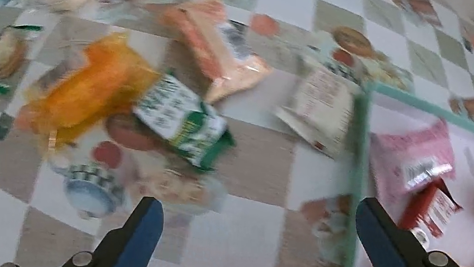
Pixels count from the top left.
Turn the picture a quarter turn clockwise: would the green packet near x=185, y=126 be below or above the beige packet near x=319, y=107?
above

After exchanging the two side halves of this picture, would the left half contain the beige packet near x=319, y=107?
yes

